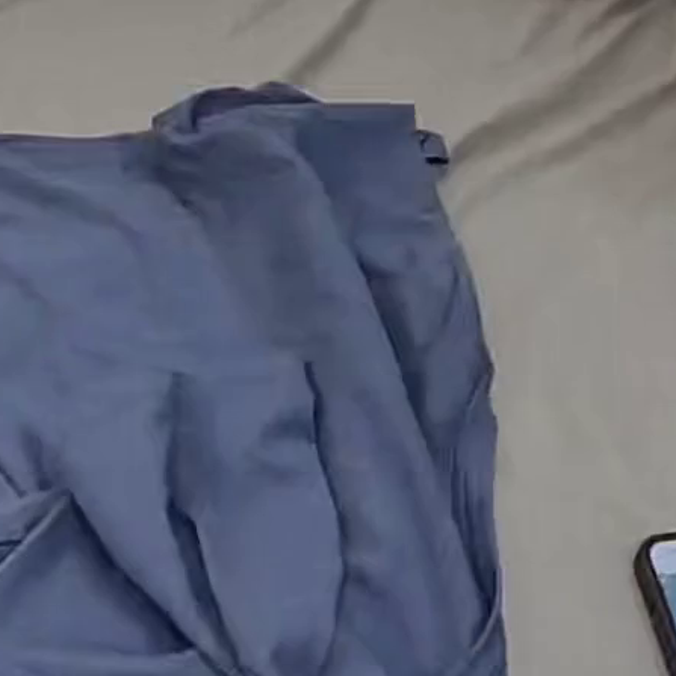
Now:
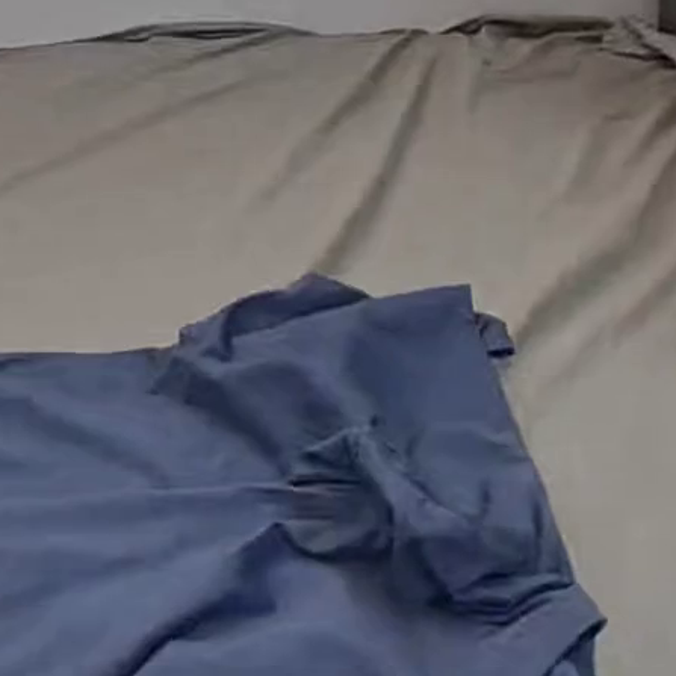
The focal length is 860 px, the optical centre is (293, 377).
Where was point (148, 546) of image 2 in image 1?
[115, 278]
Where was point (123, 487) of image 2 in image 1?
[94, 237]
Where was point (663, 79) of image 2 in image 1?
out of view
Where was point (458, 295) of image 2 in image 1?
[404, 112]
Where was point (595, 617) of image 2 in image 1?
[493, 362]
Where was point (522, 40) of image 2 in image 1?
out of view
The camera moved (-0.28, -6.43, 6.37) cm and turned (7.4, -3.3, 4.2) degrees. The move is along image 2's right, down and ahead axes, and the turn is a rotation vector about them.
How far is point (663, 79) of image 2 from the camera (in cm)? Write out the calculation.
In image 1: out of view, so can't triangulate
Depth ~ 109.1 cm
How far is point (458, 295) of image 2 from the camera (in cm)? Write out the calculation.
In image 1: (404, 112)
Lens distortion: too large to triangulate
Depth ~ 51.5 cm
